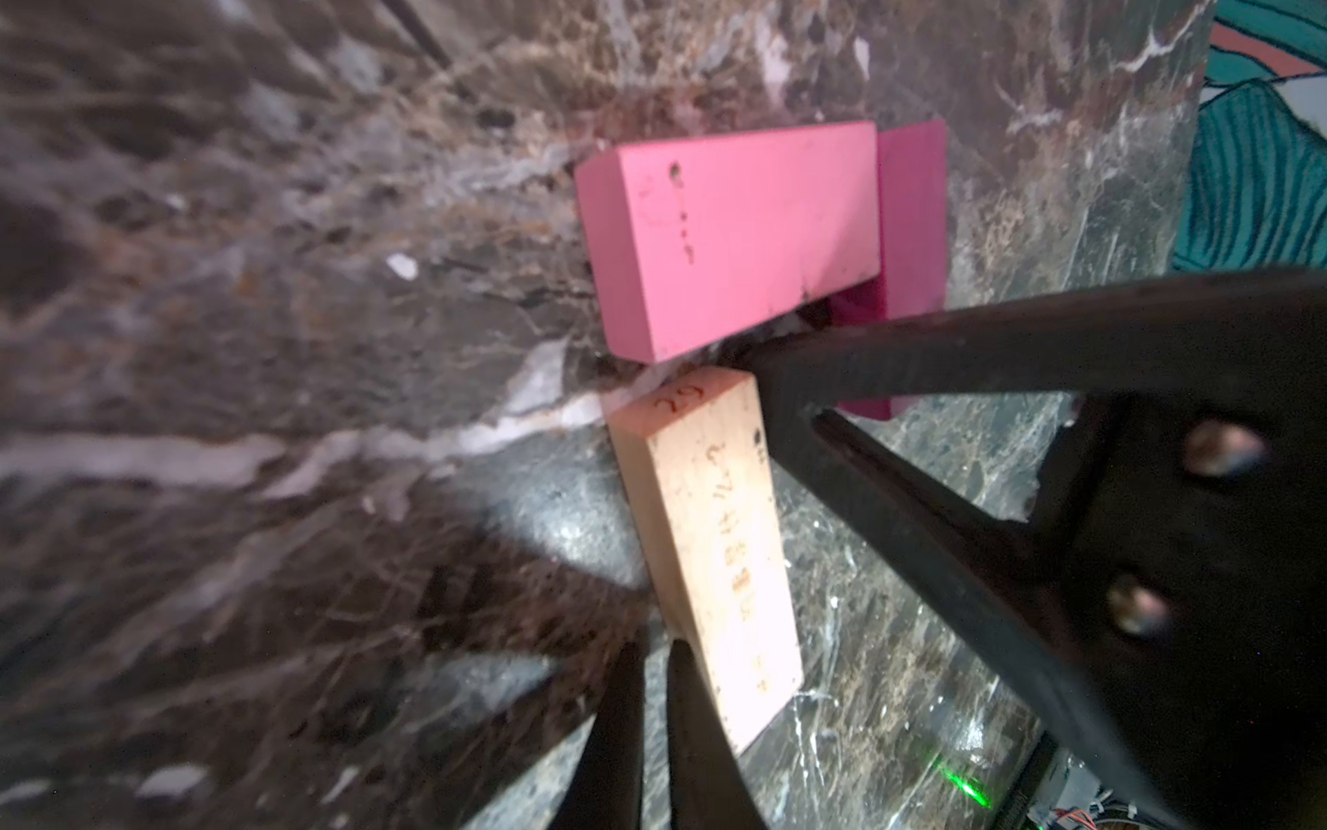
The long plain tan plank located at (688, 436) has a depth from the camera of 3.1 in.
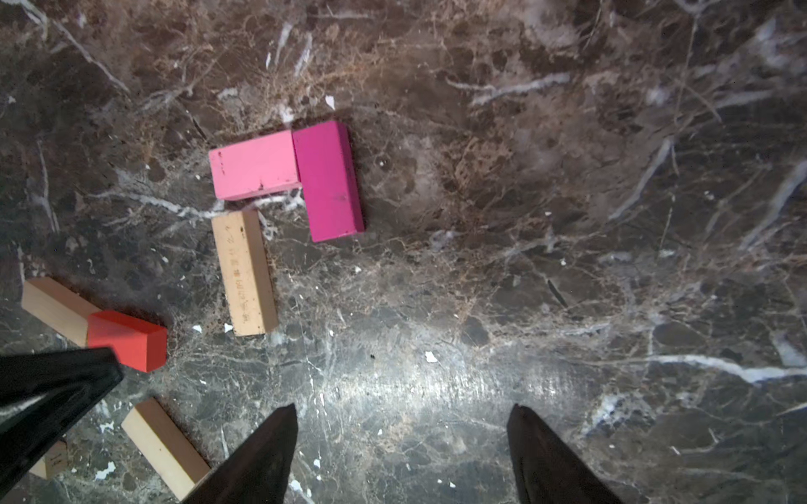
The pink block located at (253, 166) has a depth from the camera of 6.8 in.
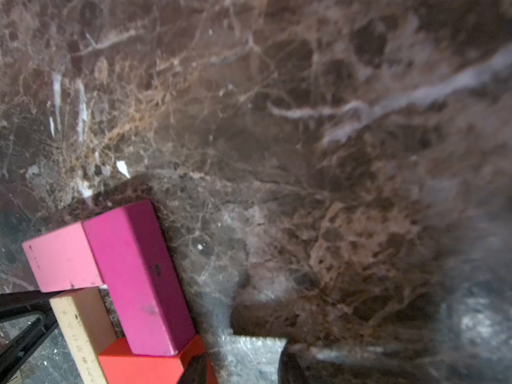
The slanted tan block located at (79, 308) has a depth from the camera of 5.2 in.
